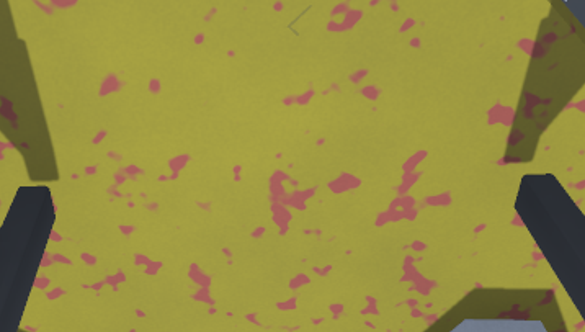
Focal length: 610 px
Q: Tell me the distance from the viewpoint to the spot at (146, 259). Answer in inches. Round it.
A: 5 inches.
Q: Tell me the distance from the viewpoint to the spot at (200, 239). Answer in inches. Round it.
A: 5 inches.
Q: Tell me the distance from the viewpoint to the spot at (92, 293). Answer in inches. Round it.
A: 6 inches.
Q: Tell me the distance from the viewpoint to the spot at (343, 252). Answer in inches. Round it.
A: 6 inches.
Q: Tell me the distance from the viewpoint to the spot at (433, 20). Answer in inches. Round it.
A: 4 inches.
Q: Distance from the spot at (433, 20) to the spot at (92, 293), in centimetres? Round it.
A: 10 centimetres.
